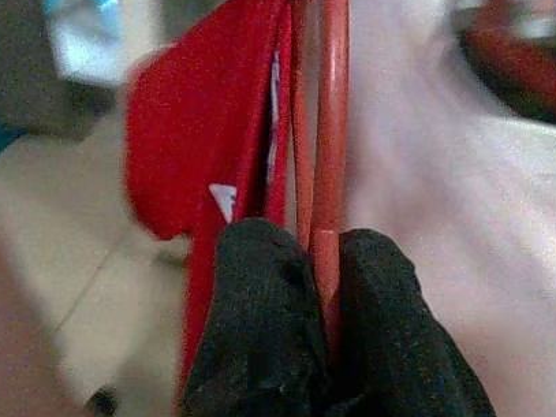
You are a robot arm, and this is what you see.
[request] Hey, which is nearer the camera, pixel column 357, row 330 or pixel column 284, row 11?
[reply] pixel column 357, row 330
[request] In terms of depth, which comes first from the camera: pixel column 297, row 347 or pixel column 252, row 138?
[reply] pixel column 297, row 347
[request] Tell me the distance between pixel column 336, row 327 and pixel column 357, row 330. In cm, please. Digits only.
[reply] 0.6
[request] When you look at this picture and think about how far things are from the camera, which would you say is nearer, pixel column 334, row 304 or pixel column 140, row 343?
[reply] pixel column 334, row 304
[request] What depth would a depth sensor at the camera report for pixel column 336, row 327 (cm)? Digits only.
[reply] 7.8
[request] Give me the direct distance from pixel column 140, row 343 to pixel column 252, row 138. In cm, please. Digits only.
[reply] 87.9
